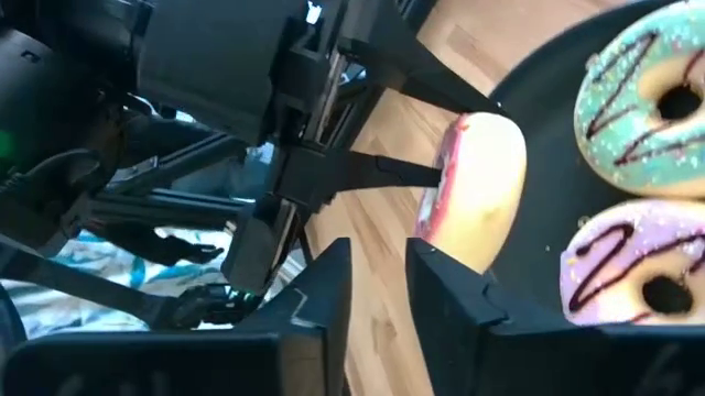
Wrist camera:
**Question:** Check which of the surface at (202, 213) and the held donut at (479, 188) is farther from the camera.
**Answer:** In this photo, of the surface at (202, 213) and the held donut at (479, 188), the more distant one is the surface at (202, 213).

**Question:** Which would the camera see as farther away: the surface at (524, 154) or the surface at (451, 340)?
**Answer:** Ranking the surface at (524, 154) and the surface at (451, 340) by depth, the farther comes out as the surface at (524, 154).

**Question:** which is nearer, the surface at (184, 77) or the surface at (416, 90)
**Answer:** Of the surface at (184, 77) and the surface at (416, 90), nearest the camera position is the surface at (184, 77).

**Question:** Please report the distance between the lens and the surface at (326, 196).
**Answer:** The range from the camera to the surface at (326, 196) is 153 mm.

**Question:** Checking: how far is the surface at (345, 143) from my camera right now?
**Answer:** The surface at (345, 143) appears at a camera distance of 428 mm.

